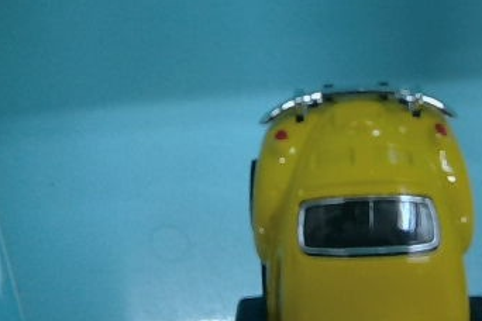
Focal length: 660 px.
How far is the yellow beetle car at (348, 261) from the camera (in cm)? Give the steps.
Actual span ≈ 4.0 cm
Edges: (262, 261), (461, 261)
Span in the image = 461 − 262 = 199 px
Depth = focal length × actual span / span in the image = 660 × 4.0 / 199 = 13.3 cm
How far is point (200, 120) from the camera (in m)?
0.222
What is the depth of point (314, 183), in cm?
12.8
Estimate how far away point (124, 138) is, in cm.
22.6
